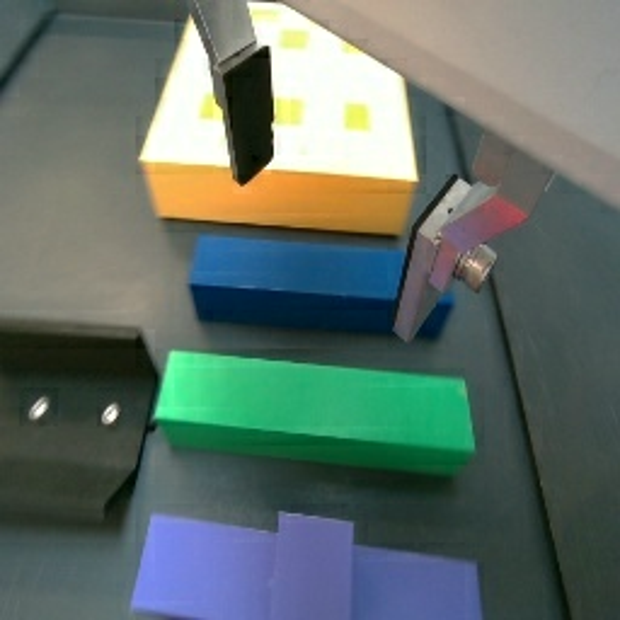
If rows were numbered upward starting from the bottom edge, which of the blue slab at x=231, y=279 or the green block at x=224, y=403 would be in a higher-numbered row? the blue slab
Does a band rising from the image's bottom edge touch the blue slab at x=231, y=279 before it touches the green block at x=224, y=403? no
